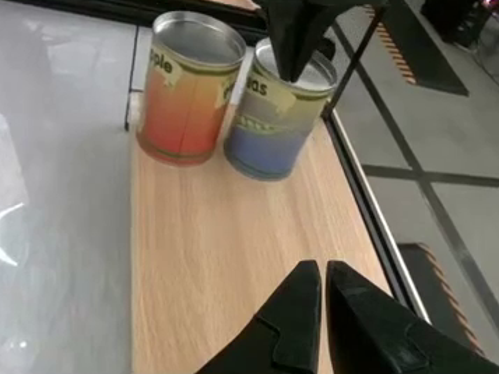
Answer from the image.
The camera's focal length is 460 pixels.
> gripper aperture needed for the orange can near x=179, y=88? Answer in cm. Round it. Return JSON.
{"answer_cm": 6}
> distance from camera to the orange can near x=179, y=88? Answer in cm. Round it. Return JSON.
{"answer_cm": 32}
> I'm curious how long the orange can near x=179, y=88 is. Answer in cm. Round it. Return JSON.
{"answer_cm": 11}
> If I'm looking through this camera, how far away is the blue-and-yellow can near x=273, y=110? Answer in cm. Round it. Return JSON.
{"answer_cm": 34}
